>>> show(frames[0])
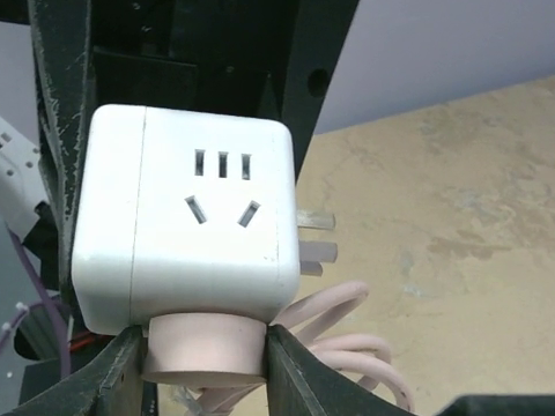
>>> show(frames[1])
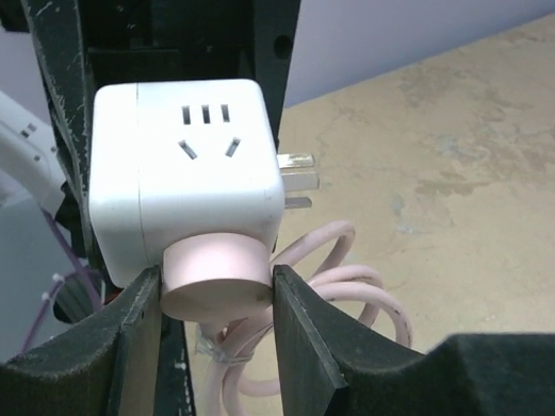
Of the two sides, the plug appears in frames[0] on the left.
